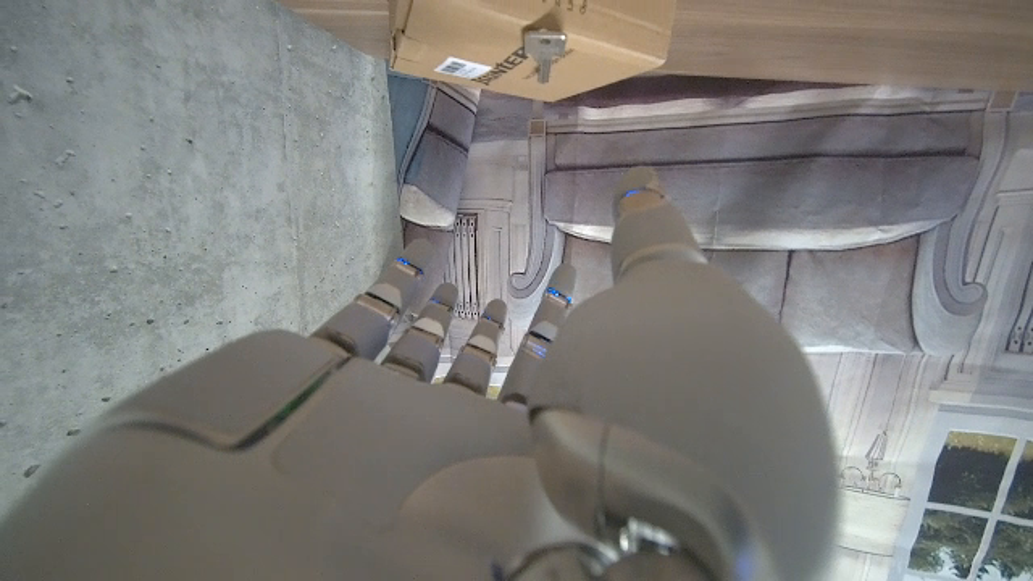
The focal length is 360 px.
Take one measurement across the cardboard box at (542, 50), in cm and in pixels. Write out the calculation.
Actual span ≈ 17.5 cm
Opposite edges: (393, 50), (667, 50)
Span in pixels = 667 − 393 = 274 px
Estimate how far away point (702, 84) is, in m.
0.524
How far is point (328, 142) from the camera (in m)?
0.510
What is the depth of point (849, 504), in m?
0.619
